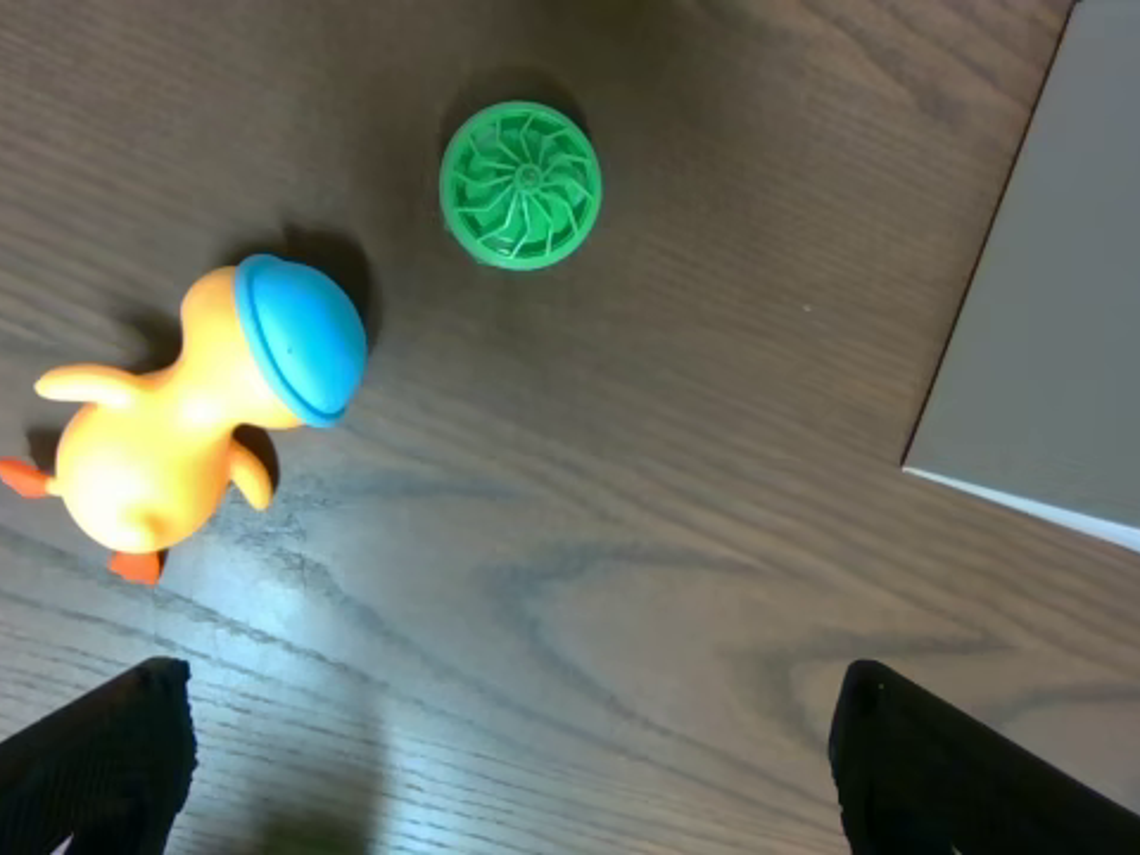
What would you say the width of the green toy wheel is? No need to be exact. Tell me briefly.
Approximately 2 inches.
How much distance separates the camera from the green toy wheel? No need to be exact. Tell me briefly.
About 9 inches.
